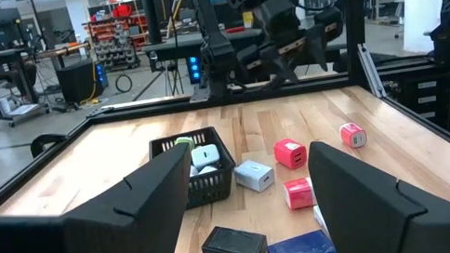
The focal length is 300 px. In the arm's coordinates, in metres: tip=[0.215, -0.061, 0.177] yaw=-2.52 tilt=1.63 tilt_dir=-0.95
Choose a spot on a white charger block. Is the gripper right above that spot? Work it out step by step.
White charger block: at (255, 176)
Where the gripper would land: below the picture
Gap right in the picture ≈ 0.005 m
Gap up in the picture ≈ 0.270 m
Picture right, in the arm's axes = (cos(yaw), sin(yaw)) = (cos(-2.52), sin(-2.52)) = (-0.813, -0.582)
Picture up, in the arm's axes = (-sin(yaw), cos(yaw)) = (0.582, -0.813)
Move = gap right × picture right + gap up × picture up = 0.005 × (-0.813, -0.582) + 0.270 × (0.582, -0.813) = (0.153, -0.222) m
Goal = tip + move = (0.215, -0.061) + (0.153, -0.222) = (0.368, -0.283) m
Length of the move = √(0.153² + (-0.222)²) = 0.270 m
Lined up (within 0.02 m)? 0.270 ≥ 0.02, so no
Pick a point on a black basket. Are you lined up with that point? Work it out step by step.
Black basket: at (209, 186)
Where the gripper would land: below the picture
Gap right in the picture ≈ -0.055 m
Gap up in the picture ≈ 0.244 m
Picture right, in the arm's axes = (cos(yaw), sin(yaw)) = (cos(-2.52), sin(-2.52)) = (-0.813, -0.582)
Picture up, in the arm's axes = (-sin(yaw), cos(yaw)) = (0.582, -0.813)
Move = gap right × picture right + gap up × picture up = -0.055 × (-0.813, -0.582) + 0.244 × (0.582, -0.813) = (0.187, -0.166) m
Goal = tip + move = (0.215, -0.061) + (0.187, -0.166) = (0.402, -0.227) m
Length of the move = √(0.187² + (-0.166)²) = 0.250 m
Lined up (within 0.02 m)? 0.250 ≥ 0.02, so no
